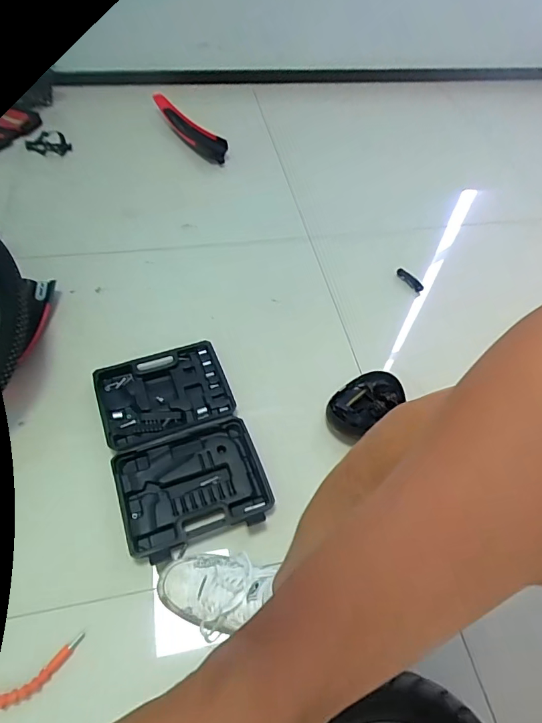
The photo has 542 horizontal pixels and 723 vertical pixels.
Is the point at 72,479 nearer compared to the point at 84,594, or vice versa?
the point at 84,594

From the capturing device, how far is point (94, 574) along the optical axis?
693 millimetres

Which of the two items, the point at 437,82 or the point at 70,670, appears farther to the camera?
the point at 437,82

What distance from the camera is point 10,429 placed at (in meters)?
0.799

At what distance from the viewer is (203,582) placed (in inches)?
25.10

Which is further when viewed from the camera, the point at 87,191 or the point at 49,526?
the point at 87,191

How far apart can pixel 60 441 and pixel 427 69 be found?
2091 mm

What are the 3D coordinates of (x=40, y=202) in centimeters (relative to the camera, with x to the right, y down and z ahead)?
(-77.3, -53.3, 146.2)

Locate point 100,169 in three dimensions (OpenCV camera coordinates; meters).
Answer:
(-0.547, -0.616, 1.400)

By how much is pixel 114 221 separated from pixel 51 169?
28.9cm

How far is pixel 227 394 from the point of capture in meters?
0.869

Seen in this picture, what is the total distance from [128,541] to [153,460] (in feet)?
0.466

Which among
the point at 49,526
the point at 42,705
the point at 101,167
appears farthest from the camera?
the point at 101,167

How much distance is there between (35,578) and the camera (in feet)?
2.217

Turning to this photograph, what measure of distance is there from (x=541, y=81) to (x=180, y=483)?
2.564 meters

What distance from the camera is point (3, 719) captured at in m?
0.570

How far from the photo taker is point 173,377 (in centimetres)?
88.9

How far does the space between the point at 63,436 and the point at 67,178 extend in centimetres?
96.2

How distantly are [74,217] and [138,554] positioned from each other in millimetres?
1287

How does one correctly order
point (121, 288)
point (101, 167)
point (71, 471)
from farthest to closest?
point (101, 167)
point (121, 288)
point (71, 471)

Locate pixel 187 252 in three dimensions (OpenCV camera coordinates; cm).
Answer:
(-22.2, -28.7, 114.9)

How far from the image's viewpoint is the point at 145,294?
3.591 feet

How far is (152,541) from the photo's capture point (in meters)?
0.706
